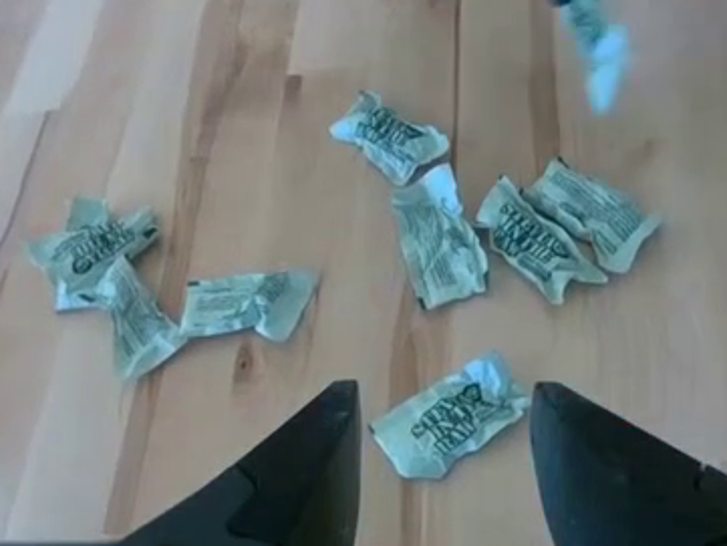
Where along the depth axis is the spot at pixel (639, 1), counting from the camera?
0.295 m.

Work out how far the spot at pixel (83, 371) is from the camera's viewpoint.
0.281 m.

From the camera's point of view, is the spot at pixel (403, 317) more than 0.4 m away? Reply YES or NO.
NO.

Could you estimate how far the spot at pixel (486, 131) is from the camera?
0.284 m.

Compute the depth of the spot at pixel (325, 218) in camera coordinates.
0.285 m.

